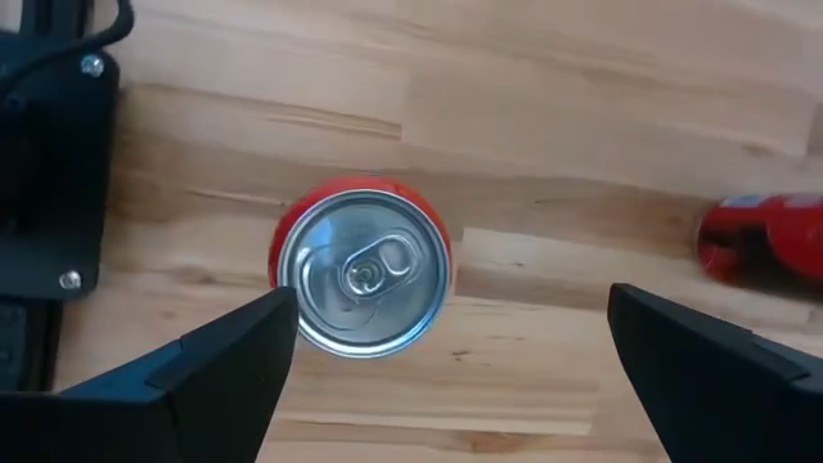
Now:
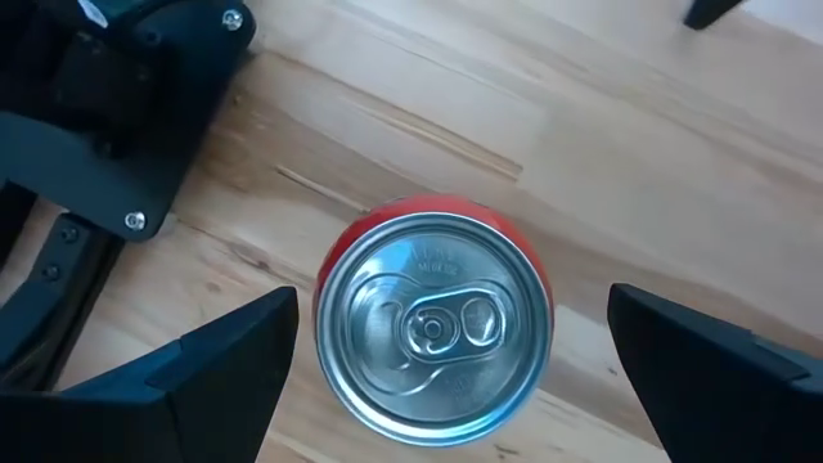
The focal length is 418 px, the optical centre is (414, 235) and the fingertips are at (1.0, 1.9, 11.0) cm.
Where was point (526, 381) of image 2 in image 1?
[439, 288]
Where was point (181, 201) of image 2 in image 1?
[107, 249]
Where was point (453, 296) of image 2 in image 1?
[372, 247]
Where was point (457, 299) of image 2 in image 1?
[376, 248]
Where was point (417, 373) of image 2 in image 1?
[365, 308]
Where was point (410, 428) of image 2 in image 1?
[373, 348]
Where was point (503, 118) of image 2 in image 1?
[371, 88]
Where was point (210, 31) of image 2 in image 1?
[76, 83]
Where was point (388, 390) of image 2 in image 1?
[349, 327]
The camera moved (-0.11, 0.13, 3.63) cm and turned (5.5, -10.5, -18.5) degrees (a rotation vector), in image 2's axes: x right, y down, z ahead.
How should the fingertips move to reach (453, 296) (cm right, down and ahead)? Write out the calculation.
Match in image 1: (372, 247)
Lens distortion: small, but the point shifts too little to triangulate reliably
Depth ≈ 10.8 cm
Right of the camera = (x - centre x) · depth / focal length = (453 - 414) · 10.8 / 418 = 1.0 cm
Down from the camera = (y - centre y) · depth / focal length = (296 - 235) · 10.8 / 418 = 1.6 cm
Offset = (right, down, depth) - fingertips = (1.0, 1.6, 10.8) - (1.0, 1.9, 11.0) = (0.0, -0.3, -0.2) cm
Between the fingers? yes
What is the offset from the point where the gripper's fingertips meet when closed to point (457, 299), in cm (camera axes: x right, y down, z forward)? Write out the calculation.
Match in image 1: (376, 248)
Lens distortion: small
With the camera's turn undone = (376, 248) rotated by (-5.5, 10.5, 18.5) degrees = (443, 287)
Parallax in x = 443 - 457 = -14 px
Pixels from centre = 443 - 414 = 29 px
Depth = (focal length · move right - pixels from centre · move ahead) / parallax = (418 · (-0.11) - 29 · 3.63) / (-14) = (-45.98 - 105.27) / (-14) = -151.25 / (-14) = 10.8 cm
Right of the camera = (x - centre x) · depth / focal length = (457 - 414) · 10.8 / 418 = 1.1 cm
Down from the camera = (y - centre y) · depth / focal length = (299 - 235) · 10.8 / 418 = 1.7 cm
Offset = (right, down, depth) - fingertips = (1.1, 1.7, 10.8) - (1.0, 1.9, 11.0) = (0.1, -0.2, -0.2) cm
Between the fingers? yes
